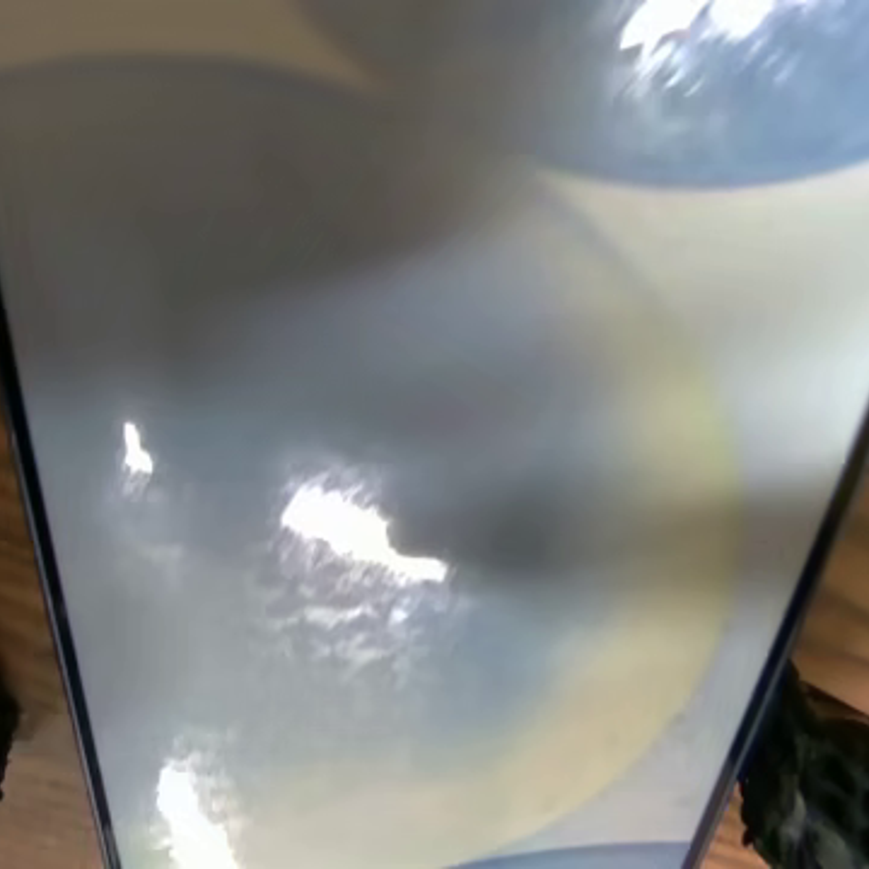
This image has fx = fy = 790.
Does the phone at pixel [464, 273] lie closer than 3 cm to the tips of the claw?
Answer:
no
